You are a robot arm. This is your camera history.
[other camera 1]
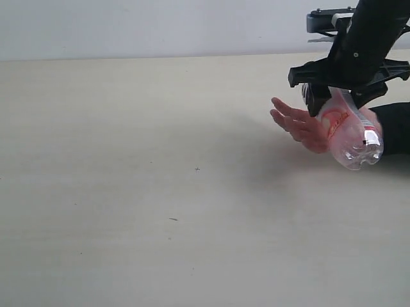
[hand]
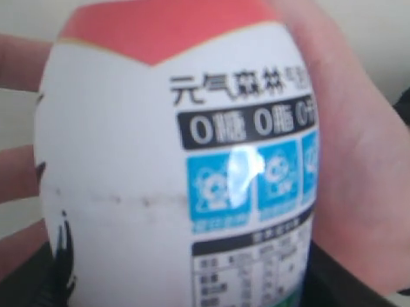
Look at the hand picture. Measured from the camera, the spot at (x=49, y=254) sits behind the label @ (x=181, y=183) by 2.5 centimetres.
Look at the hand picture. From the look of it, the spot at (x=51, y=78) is 8.1 centimetres from the camera.
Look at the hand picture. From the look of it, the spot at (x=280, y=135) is 7.8 centimetres from the camera.
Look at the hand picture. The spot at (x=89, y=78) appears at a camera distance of 7.5 centimetres.
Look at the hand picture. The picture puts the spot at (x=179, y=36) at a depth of 7.4 centimetres.
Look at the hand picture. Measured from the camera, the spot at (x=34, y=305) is 8.0 centimetres away.
